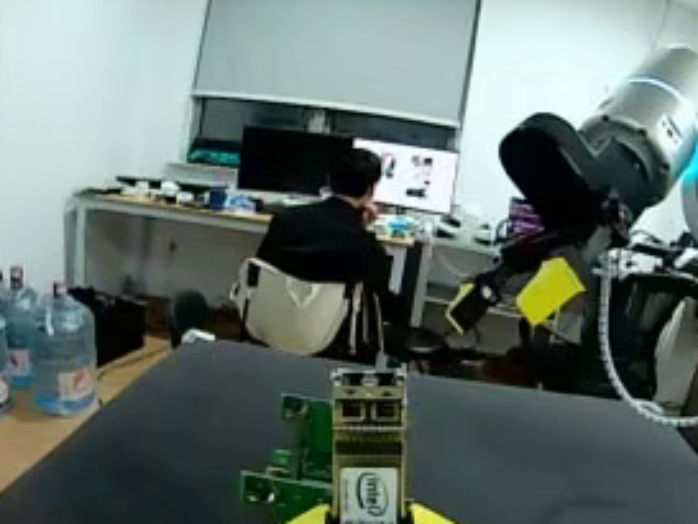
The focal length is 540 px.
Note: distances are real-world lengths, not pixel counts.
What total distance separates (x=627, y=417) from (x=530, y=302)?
18.43 inches

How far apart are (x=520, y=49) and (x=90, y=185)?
8.245 feet

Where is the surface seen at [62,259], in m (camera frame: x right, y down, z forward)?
(-1.516, -0.039, 2.569)

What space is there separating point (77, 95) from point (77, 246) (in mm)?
799

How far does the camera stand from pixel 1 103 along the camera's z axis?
6.358ft

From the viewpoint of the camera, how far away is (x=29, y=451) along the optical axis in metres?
1.497

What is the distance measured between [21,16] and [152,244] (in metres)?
1.662

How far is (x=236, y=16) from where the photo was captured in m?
3.142

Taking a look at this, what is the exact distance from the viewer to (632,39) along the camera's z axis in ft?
8.834

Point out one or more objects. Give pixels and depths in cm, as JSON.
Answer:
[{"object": "optical module", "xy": [364, 453], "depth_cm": 11.1}]

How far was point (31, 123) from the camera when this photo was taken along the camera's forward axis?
7.083ft

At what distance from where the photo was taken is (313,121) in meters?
3.191

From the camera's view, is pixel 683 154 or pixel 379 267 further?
pixel 379 267

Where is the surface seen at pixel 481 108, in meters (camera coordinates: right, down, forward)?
(0.744, -0.880, 2.909)

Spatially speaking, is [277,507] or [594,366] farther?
[594,366]

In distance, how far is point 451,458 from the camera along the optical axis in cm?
50.1

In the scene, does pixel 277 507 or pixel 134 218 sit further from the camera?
pixel 134 218

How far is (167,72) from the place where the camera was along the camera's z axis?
3.155 m
